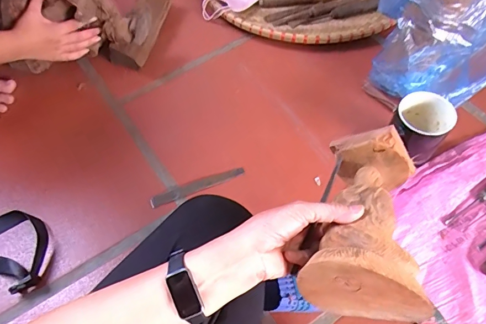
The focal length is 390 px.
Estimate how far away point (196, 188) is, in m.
0.633
